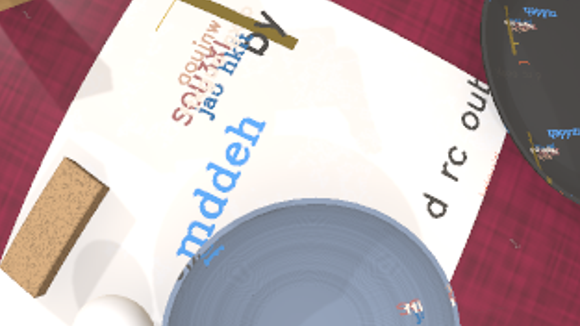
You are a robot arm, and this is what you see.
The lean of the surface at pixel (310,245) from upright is 55 degrees.
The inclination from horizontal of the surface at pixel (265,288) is 29 degrees.
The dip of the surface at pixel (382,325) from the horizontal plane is 31 degrees.
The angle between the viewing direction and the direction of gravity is 10 degrees.
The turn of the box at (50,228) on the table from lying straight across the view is 56 degrees.
